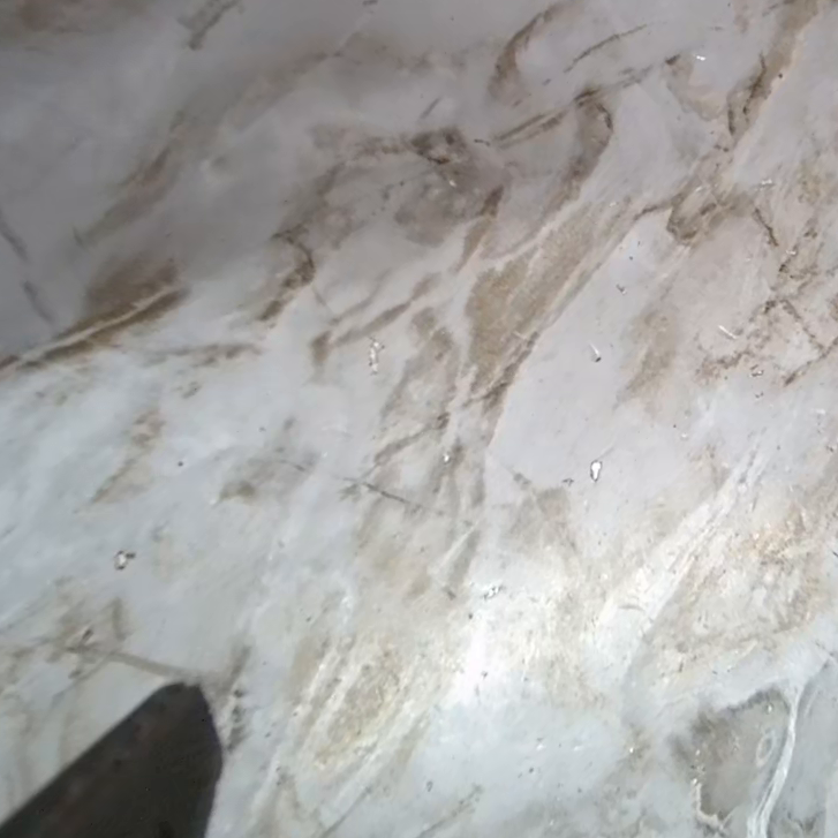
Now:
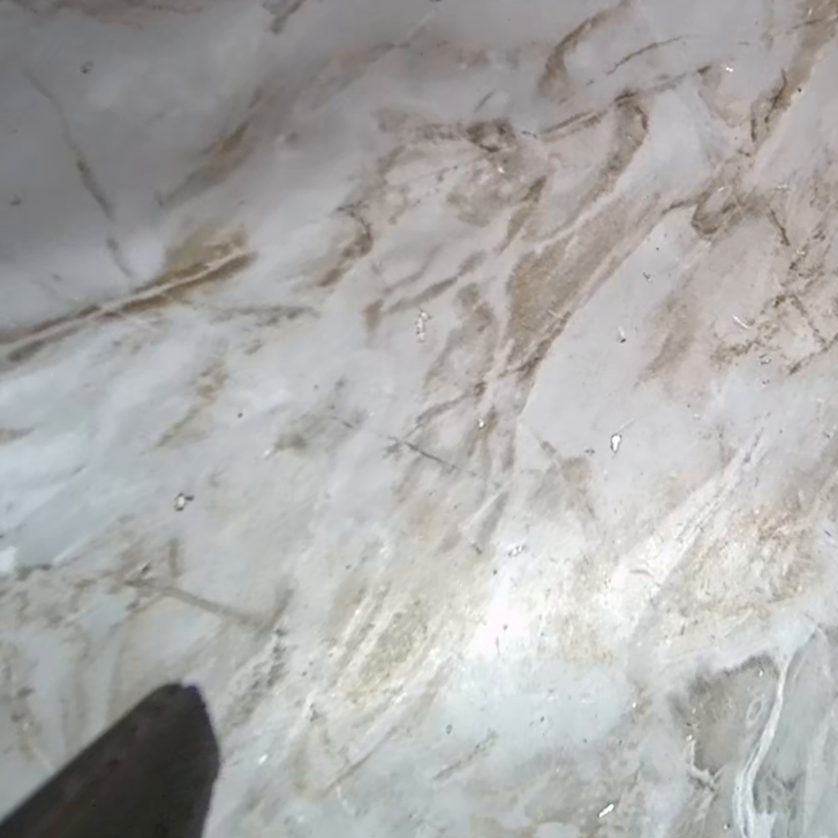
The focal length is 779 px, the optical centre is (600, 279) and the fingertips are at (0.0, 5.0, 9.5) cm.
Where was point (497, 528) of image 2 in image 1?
[470, 569]
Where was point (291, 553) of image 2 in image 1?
[245, 608]
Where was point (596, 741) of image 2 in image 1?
[591, 790]
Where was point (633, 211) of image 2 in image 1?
[602, 219]
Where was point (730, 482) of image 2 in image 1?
[725, 505]
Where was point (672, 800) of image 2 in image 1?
out of view
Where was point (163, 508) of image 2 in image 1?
[102, 568]
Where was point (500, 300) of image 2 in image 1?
[460, 323]
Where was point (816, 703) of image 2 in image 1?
[833, 737]
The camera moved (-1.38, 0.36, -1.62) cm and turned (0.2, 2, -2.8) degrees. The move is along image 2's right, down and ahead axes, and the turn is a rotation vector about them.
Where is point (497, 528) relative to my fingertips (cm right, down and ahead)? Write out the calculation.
Same point in image 1: (470, 569)
Lens distortion: small
With the camera's turn undone = (470, 569) rotated by (-0.2, -2, 2.8) degrees = (427, 567)
Shift in x = 427 − 497 = -70 px
Pixels from centre = 427 − 600 = -173 px
Depth = (focal length × move right − pixels from centre × move ahead) ÷ shift = (779 × (-1.38) − (-173) × (-1.62)) ÷ (-70) = (-1075.02 − 280.26) ÷ (-70) = -1355.28 ÷ (-70) = 19.4 cm
Right of the camera ≈ -2.6 cm
Down from the camera ≈ 5.8 cm
From the fingertips = (right, down, depth) − fingertips = (-2.6, 5.8, 19.4) − (0.0, 5.0, 9.5) = (-2.6, 0.8, 9.9) cm
Between the fingers? no
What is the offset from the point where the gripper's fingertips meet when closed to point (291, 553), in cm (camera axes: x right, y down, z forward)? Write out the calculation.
Same point in image 1: (245, 608)
Lens distortion: small
With the camera's turn undone = (245, 608) rotated by (-0.2, -2, 2.8) degrees = (195, 598)
Shift in x = 195 − 291 = -96 px
Pixels from centre = 195 − 600 = -405 px
Depth = (focal length × move right − pixels from centre × move ahead) ÷ shift = (779 × (-1.38) − (-405) × (-1.62)) ÷ (-96) = (-1075.02 − 656.1) ÷ (-96) = -1731.12 ÷ (-96) = 18.0 cm
Right of the camera ≈ -7.2 cm
Down from the camera ≈ 6.0 cm
From the fingertips = (right, down, depth) − fingertips = (-7.2, 6.0, 18.0) − (0.0, 5.0, 9.5) = (-7.2, 1.0, 8.5) cm
Between the fingers? no
